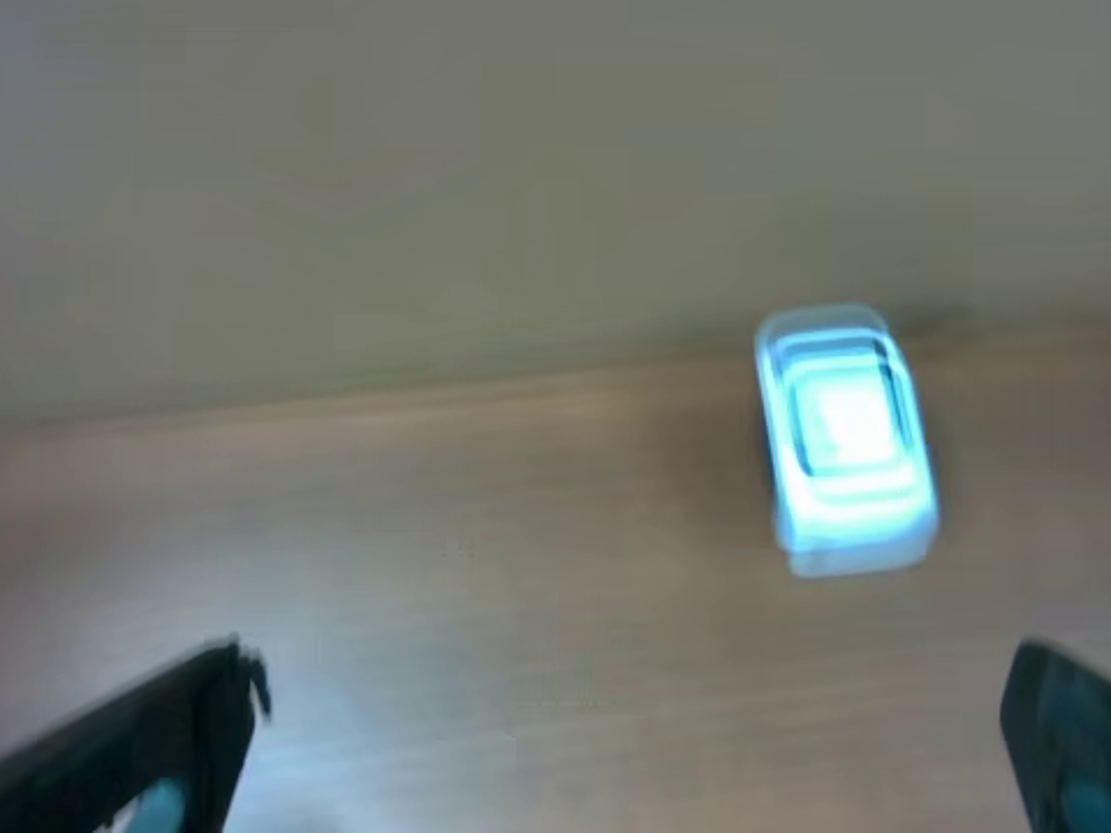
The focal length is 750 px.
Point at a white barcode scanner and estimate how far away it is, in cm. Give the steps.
Location: (848, 450)
Opposite edges: (772, 447), (922, 430)
Size in pixels = sqrt((922 - 772)**2 + (447 - 430)**2) = 151 px
Actual size ~ 9.2 cm
Distance = focal length * actual size / size in pixels = 750 * 9.2 / 151 = 45.7 cm
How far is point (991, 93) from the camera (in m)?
0.429
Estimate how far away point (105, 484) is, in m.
0.547
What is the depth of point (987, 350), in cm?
57.3
